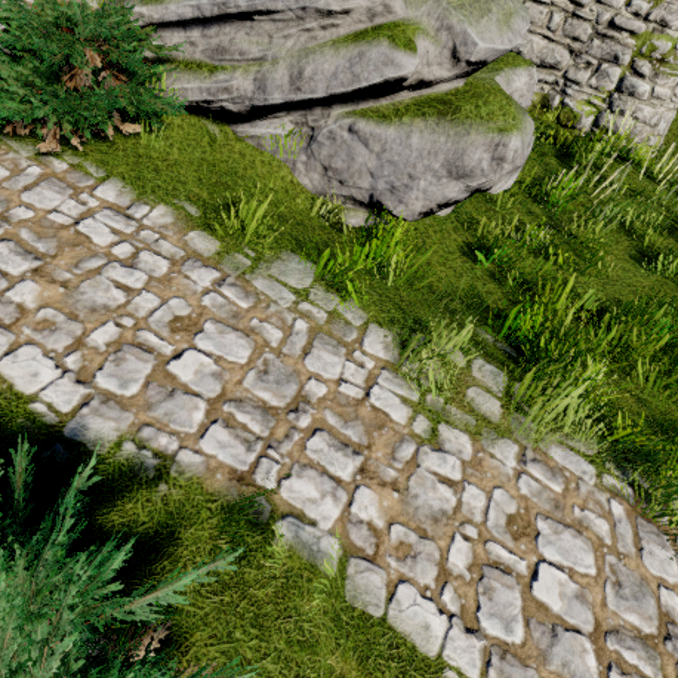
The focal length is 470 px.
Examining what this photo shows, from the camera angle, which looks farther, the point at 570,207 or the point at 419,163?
the point at 570,207

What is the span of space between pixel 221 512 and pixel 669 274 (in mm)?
7088

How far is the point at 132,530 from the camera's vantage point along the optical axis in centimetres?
261

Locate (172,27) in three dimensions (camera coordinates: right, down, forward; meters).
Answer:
(-1.74, -3.26, 4.54)

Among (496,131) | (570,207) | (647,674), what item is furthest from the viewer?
(570,207)

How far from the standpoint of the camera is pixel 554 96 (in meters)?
9.70

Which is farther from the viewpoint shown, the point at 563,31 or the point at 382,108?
the point at 563,31

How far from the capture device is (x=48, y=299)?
10.6 ft

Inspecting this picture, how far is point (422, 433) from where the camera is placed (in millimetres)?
3705

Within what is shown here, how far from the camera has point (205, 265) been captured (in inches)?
155

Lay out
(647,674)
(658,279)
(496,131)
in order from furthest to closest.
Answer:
(658,279) → (496,131) → (647,674)

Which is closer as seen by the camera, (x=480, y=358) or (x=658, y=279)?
(x=480, y=358)

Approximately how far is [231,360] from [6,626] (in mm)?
2029

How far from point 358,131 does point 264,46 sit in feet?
4.20

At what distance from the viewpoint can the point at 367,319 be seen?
167 inches

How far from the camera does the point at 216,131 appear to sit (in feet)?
16.8

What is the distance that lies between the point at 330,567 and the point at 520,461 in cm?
179

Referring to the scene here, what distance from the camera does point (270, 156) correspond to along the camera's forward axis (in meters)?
5.37

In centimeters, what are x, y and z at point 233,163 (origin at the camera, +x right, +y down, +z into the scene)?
(-119, -197, 505)

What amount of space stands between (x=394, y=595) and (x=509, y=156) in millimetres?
4193

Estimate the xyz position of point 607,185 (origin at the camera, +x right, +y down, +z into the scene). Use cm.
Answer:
(453, -264, 826)

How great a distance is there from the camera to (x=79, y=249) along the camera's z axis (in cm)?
358

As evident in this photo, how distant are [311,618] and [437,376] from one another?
2.09m
